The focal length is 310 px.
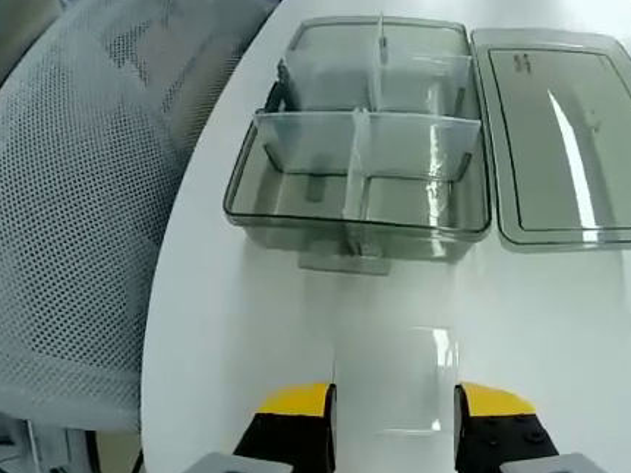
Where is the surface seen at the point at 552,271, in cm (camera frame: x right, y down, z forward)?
(13.1, 1.9, 13.4)

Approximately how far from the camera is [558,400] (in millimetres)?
107

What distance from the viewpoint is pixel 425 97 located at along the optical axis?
6.94 inches

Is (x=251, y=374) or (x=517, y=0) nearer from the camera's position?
(x=251, y=374)

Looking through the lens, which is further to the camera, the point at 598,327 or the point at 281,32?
the point at 281,32

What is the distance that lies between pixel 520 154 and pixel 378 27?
134 mm

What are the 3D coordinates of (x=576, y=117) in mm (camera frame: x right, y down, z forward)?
(139, -70, 116)

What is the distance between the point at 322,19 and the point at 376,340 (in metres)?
0.214

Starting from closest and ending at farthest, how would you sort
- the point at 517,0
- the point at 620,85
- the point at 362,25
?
the point at 620,85
the point at 362,25
the point at 517,0

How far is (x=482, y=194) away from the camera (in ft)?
0.386

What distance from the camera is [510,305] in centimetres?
13.5

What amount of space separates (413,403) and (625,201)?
0.146m

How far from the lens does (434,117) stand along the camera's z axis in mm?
123

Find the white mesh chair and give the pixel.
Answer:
[68, 186]

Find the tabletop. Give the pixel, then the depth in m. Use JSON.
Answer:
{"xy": [595, 331], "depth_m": 0.114}

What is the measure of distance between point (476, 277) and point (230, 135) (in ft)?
0.637

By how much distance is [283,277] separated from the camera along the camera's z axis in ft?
0.553

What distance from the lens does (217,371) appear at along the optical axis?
0.157m

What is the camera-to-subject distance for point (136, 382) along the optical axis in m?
0.170
